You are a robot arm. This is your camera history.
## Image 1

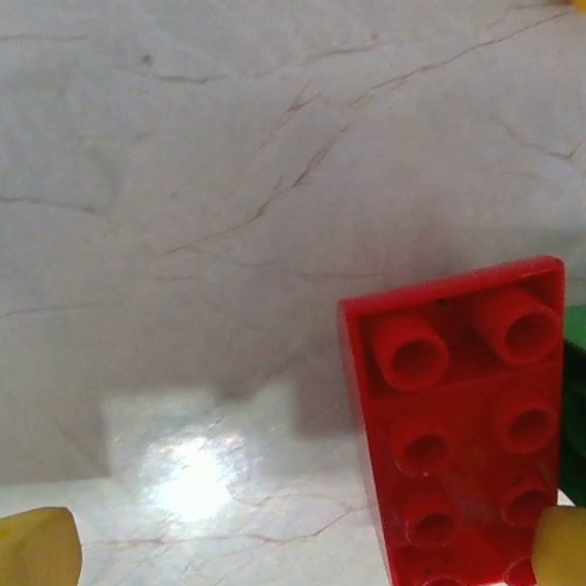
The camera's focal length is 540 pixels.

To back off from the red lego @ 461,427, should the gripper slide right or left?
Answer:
left
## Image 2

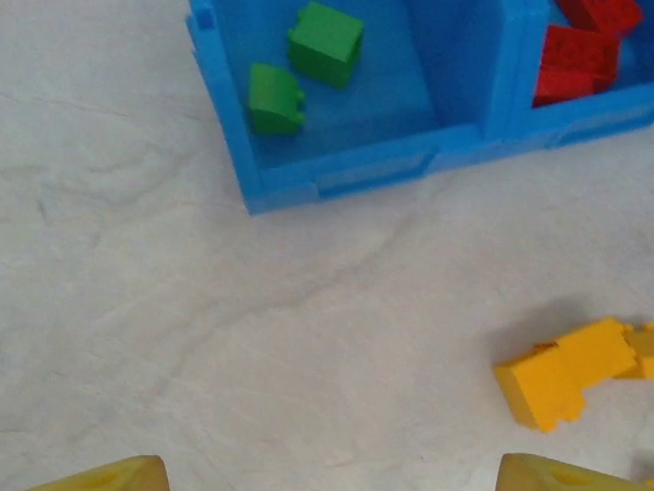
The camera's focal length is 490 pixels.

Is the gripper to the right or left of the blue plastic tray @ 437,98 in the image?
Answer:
left
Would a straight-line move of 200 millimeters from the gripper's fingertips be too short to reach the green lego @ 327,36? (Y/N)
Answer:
Y.
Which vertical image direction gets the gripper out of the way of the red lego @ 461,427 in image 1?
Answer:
down
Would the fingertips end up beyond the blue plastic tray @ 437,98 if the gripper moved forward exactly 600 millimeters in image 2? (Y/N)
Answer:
Y.
